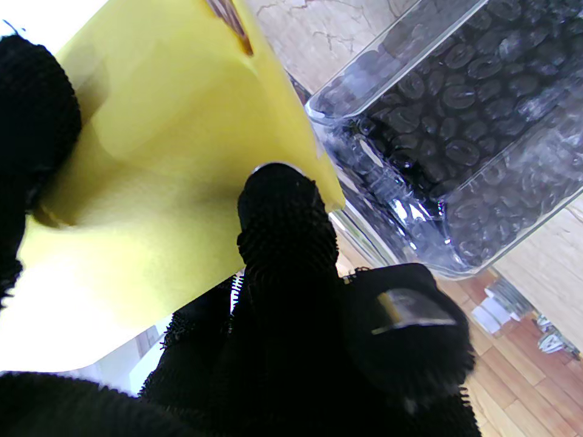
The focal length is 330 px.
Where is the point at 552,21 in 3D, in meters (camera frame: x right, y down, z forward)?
(0.093, -0.071, 0.130)

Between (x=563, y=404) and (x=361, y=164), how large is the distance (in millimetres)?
584

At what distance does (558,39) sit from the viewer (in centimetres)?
12.9

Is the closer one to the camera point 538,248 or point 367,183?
point 367,183

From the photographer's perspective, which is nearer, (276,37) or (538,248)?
(538,248)

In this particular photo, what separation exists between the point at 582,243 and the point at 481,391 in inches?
13.89

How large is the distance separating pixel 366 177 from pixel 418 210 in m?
0.03

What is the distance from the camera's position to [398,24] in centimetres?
16.9

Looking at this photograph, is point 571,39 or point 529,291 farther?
point 529,291

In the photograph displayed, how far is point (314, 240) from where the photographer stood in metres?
0.07

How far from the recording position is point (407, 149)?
0.435 ft

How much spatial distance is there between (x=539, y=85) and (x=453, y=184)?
45mm

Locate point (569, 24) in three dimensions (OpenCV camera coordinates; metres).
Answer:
(0.099, -0.069, 0.129)

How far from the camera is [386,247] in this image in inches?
5.67

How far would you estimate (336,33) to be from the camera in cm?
35.8

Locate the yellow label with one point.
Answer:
[164,182]

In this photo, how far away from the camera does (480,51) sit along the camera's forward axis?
0.13 meters

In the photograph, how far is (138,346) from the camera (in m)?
0.64
